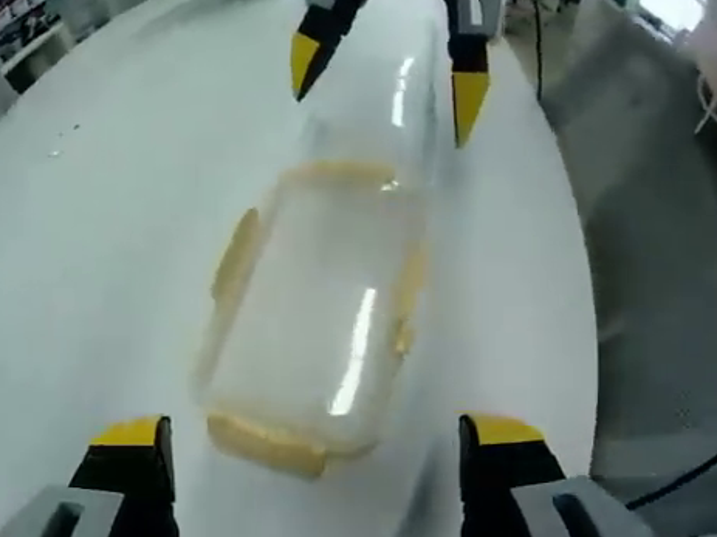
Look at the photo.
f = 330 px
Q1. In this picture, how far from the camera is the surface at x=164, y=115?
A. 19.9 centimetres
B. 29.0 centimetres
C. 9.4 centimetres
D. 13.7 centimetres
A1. B

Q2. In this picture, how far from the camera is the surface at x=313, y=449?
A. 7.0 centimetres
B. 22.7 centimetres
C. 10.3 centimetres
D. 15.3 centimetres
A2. D

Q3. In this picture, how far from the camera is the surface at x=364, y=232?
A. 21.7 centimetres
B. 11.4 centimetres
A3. A

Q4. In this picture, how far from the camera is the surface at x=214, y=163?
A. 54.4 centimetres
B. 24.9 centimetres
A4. B

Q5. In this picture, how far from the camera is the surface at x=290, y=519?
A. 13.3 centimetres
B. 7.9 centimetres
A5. A

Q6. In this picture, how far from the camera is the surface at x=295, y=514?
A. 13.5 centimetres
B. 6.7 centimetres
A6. A

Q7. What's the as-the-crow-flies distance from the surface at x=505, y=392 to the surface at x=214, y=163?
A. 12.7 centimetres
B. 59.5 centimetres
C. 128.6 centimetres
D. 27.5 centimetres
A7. D

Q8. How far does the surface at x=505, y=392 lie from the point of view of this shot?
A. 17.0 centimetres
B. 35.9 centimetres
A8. A

